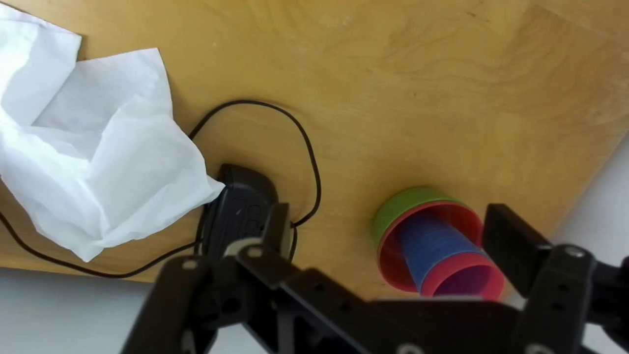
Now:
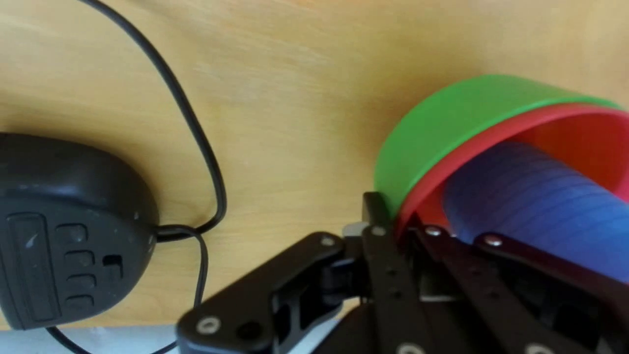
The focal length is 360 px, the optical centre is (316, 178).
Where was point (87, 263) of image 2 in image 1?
[254, 228]
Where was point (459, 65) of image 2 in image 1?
[435, 145]
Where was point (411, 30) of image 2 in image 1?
[411, 127]
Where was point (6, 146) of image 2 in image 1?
[232, 168]
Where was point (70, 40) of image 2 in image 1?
[267, 126]
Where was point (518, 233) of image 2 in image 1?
moved
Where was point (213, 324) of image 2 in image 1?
on the gripper
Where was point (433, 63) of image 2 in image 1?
[422, 143]
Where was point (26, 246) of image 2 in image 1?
[236, 213]
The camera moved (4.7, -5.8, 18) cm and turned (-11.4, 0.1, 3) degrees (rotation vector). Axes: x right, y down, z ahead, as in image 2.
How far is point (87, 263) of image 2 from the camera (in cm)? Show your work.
Same point in image 1: (254, 228)
Lens distortion: small
With the camera's turn undone = (254, 228) rotated by (11.4, -0.1, -3) degrees = (255, 159)
Shift in x = 255 − 87 = 168 px
Pixels from centre = 255 − 316 = -61 px
Depth = (focal length × move right − pixels from centre × move ahead) / shift = (360 × 4.7 − (-61) × 18) / 168 = (1692 − (-1098)) / 168 = 2790 / 168 = 16.6 cm
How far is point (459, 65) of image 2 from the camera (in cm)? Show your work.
Same point in image 1: (435, 145)
Lens distortion: small
With the camera's turn undone = (435, 145) rotated by (11.4, -0.1, -3) degrees = (435, 64)
Shift in x = 435 − 459 = -24 px
Pixels from centre = 435 − 316 = 119 px
Depth = (focal length × move right − pixels from centre × move ahead) / shift = (360 × 4.7 − 119 × 18) / (-24) = (1692 − 2142) / (-24) = -450 / (-24) = 18.8 cm
